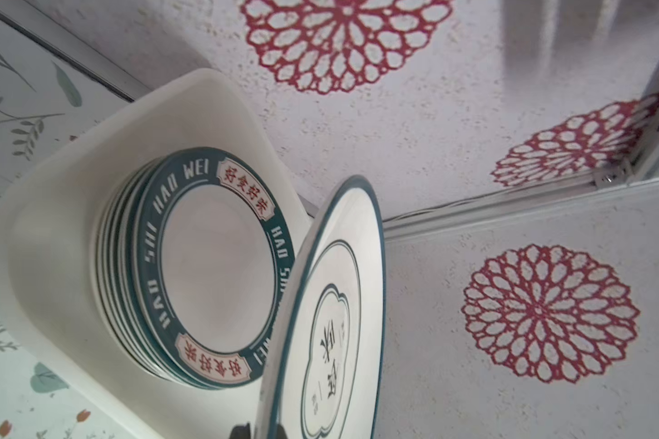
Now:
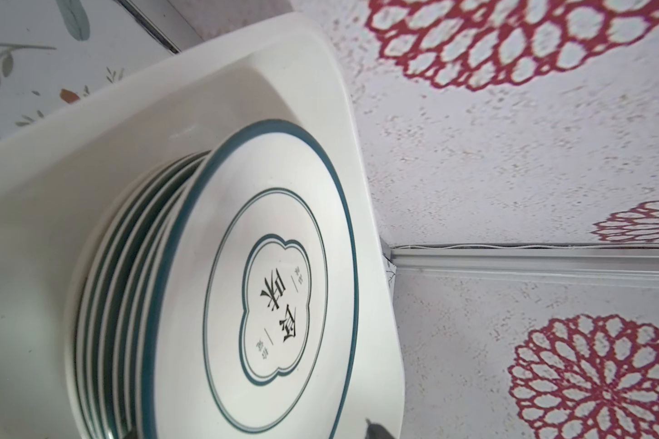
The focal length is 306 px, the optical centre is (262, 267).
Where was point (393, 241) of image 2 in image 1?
hidden
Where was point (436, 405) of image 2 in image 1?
[411, 355]
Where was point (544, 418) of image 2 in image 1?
[496, 343]
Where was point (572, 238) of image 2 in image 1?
[483, 189]
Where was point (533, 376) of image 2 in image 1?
[481, 310]
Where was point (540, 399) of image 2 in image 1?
[490, 328]
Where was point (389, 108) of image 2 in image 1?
[297, 114]
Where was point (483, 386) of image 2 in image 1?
[445, 329]
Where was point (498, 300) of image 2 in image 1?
[444, 254]
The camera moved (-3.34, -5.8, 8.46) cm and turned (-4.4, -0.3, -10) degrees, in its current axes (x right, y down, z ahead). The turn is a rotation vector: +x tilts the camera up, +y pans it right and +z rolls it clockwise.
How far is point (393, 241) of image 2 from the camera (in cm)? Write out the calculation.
Same point in image 1: hidden, so can't triangulate
Depth by eye ≈ 56.3 cm
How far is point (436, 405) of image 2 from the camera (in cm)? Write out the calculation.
Same point in image 1: (411, 355)
Lens distortion: small, but non-square pixels can throw off triangulation
Depth by eye ≈ 53.2 cm
